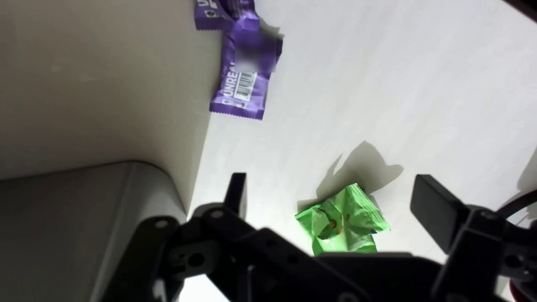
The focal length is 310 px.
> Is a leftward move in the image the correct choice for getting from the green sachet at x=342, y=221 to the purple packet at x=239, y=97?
yes
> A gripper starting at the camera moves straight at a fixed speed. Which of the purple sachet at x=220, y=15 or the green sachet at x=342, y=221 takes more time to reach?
the green sachet
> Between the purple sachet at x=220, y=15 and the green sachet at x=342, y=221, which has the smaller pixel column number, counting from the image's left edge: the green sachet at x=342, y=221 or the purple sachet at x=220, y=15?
the purple sachet
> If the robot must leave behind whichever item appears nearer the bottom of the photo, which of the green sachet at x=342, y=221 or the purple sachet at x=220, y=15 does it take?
the purple sachet
